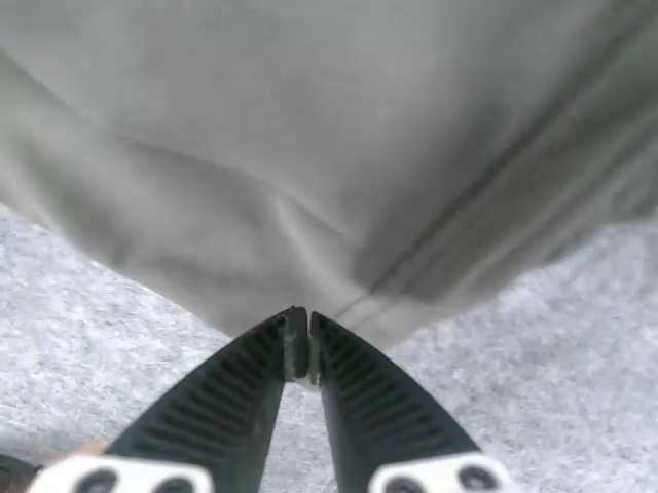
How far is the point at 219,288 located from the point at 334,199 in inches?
2.27

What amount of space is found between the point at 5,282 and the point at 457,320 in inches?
7.32

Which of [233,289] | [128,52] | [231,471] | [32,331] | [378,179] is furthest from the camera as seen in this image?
[32,331]

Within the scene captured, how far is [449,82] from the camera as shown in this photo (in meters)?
0.13

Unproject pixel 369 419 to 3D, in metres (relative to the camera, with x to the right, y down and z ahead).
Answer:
(0.006, 0.034, 0.091)

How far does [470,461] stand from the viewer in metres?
0.07

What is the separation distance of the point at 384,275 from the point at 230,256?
5.5 cm

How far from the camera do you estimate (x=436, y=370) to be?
19.7cm

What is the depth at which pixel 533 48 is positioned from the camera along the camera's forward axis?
12.8cm

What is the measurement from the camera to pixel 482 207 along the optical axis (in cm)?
15.3

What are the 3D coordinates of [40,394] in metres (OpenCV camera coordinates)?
(-0.150, 0.074, 0.232)

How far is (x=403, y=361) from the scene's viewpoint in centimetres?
19.6

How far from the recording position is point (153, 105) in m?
0.13

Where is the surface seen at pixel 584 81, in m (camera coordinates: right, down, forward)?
(0.069, -0.047, 0.131)

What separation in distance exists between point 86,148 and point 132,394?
136 mm

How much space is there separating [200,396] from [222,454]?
0.051ft

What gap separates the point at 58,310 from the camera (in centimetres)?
19.9

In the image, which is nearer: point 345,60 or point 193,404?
point 193,404

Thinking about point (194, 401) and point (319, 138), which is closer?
point (194, 401)

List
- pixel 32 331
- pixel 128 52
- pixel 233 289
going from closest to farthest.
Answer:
pixel 128 52 → pixel 233 289 → pixel 32 331

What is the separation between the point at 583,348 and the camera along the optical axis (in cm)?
18.3

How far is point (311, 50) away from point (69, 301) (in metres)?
0.15
